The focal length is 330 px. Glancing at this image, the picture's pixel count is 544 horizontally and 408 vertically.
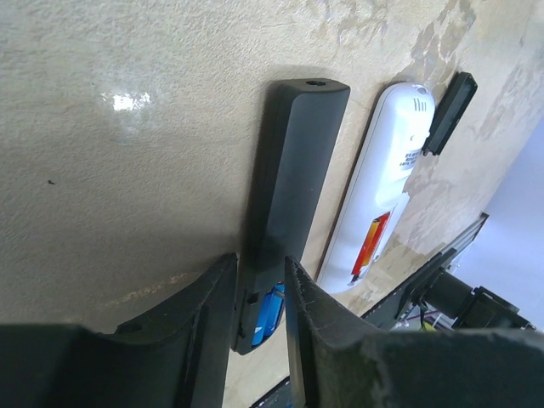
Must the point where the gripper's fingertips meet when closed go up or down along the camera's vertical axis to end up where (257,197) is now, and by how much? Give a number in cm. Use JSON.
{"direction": "up", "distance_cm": 2.8}

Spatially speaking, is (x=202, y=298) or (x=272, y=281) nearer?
(x=202, y=298)

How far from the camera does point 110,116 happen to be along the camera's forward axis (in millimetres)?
83

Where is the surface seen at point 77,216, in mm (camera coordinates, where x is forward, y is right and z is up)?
(90, -55, -3)

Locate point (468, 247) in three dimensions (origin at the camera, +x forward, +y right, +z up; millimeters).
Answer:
(771, 449, -96)

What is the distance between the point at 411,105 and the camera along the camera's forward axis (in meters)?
0.16

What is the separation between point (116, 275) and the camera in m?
0.11

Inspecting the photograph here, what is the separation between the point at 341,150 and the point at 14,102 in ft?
0.44

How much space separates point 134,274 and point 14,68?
0.233ft

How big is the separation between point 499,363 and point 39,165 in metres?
0.09

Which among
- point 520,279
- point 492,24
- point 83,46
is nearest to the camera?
point 83,46

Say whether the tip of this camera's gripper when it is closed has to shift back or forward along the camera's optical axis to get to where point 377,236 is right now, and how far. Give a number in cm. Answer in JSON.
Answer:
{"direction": "forward", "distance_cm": 6.6}

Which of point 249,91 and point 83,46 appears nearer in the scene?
point 83,46

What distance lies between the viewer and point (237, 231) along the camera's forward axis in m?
0.14

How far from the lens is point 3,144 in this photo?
0.232 feet

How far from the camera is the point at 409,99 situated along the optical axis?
0.16 metres

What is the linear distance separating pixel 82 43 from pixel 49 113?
0.02 metres

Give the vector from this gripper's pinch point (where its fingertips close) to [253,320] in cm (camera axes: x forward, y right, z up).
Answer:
(1.9, -0.4, -3.3)

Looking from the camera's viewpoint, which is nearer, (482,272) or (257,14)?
(257,14)

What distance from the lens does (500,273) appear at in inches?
29.56

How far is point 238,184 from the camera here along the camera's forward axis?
5.08 inches

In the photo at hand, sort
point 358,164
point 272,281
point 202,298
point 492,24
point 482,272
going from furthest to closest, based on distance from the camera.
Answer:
point 482,272 > point 492,24 > point 358,164 > point 272,281 > point 202,298

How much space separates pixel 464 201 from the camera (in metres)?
0.49

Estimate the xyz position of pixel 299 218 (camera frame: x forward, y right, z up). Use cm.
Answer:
(14.8, 1.0, -0.5)

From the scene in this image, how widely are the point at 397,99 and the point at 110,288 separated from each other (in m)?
0.15

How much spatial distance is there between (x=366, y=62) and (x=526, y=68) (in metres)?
0.31

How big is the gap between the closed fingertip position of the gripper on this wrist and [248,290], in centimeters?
1.6
